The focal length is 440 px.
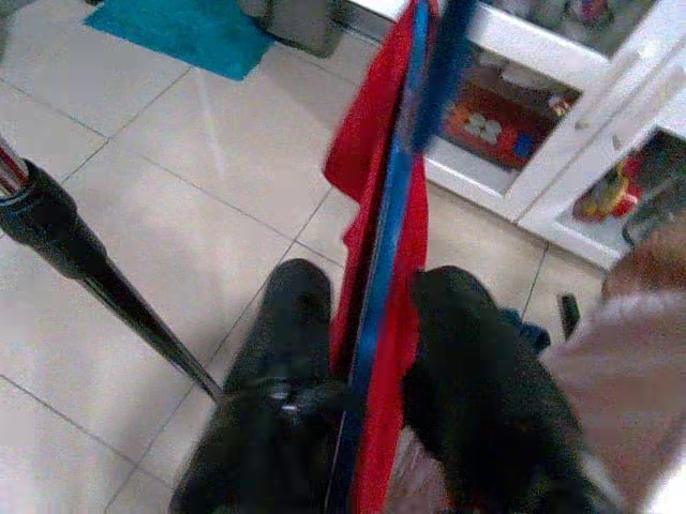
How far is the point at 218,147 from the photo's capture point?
41.67 inches

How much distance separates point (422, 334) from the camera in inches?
3.34

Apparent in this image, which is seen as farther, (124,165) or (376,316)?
(124,165)

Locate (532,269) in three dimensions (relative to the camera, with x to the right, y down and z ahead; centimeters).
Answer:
(43.6, 3.5, 100.5)

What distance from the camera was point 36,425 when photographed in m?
0.757

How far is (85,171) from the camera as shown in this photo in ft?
3.253

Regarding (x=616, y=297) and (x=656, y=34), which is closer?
(x=616, y=297)

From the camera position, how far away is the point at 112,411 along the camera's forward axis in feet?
2.561

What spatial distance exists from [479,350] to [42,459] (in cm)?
91.8

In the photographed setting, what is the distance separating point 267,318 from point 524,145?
1.027 metres

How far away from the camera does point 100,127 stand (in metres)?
1.046

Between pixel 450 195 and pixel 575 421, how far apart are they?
1.059 metres

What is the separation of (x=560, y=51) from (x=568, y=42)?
0.65 inches

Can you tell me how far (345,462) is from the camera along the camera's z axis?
0.071 m

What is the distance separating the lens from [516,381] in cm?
6.3

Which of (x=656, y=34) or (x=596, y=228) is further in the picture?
(x=596, y=228)

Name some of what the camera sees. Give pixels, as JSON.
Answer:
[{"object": "blue hanger", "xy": [391, 214]}]

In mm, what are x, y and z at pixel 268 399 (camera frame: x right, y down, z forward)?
(-11, 20, 60)
